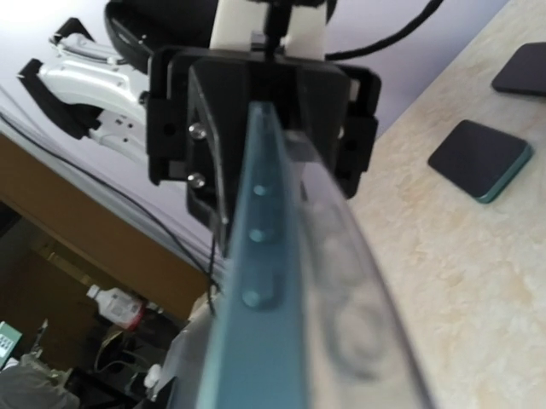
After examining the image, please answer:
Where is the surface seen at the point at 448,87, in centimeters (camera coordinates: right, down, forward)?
(25.5, -16.7, 58.1)

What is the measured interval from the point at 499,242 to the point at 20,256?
6.808m

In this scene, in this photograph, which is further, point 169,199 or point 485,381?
point 169,199

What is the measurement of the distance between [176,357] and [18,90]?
0.621 m

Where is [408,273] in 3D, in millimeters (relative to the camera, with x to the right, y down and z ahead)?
(136, 67, 409)

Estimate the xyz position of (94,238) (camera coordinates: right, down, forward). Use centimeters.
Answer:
(-69.4, 13.3, 166.0)

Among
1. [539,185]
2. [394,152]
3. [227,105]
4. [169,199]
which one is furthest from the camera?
[169,199]

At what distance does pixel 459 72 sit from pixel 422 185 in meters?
0.214

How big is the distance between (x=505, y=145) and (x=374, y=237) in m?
0.191

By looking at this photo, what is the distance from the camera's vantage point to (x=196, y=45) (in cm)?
24.1

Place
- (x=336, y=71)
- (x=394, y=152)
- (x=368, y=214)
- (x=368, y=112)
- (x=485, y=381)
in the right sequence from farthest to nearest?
(x=394, y=152)
(x=368, y=214)
(x=485, y=381)
(x=368, y=112)
(x=336, y=71)

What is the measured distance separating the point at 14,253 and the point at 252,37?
686.0 centimetres

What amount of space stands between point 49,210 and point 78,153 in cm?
95.5

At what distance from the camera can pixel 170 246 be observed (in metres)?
0.848

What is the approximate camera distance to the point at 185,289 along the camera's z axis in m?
1.771

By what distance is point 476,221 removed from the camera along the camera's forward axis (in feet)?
1.202

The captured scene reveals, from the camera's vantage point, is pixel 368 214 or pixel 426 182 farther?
pixel 368 214

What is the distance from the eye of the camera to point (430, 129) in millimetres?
553

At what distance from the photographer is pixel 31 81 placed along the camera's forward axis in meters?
0.408

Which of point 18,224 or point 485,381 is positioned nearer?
point 485,381

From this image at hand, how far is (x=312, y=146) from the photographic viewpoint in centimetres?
13.0

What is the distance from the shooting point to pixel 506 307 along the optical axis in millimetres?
281

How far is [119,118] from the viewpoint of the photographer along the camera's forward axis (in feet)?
1.628
